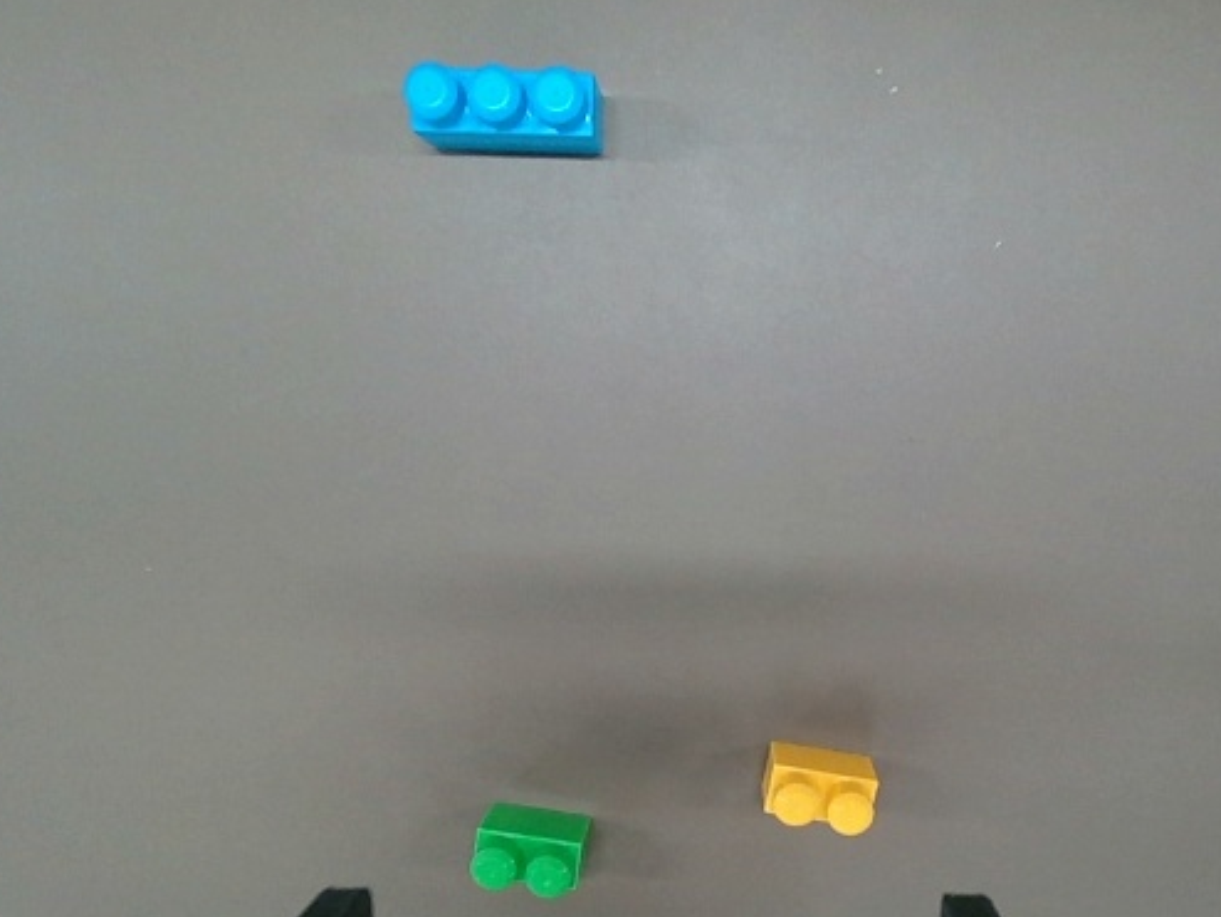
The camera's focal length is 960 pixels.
[request] To pick up the green brick seen at column 535, row 849, how wide is it across, in cm?
[reply] roughly 5 cm
[request] To pick up the small orange-yellow two-stud plastic block, how wide is it across, in cm?
[reply] roughly 4 cm
[request] I need the length of the blue three-stud brick seen at column 493, row 109. Use cm.
[reply] Roughly 10 cm.
[request] Roughly how long would you say the small orange-yellow two-stud plastic block is, in cm?
[reply] 6 cm end to end.
[request] length the green brick seen at column 535, row 849 please
Use cm.
[reply] around 6 cm
[request] Between the blue three-stud brick seen at column 493, row 109 and the green brick seen at column 535, row 849, which is further from where the shot was taken?
[reply] That's the green brick.
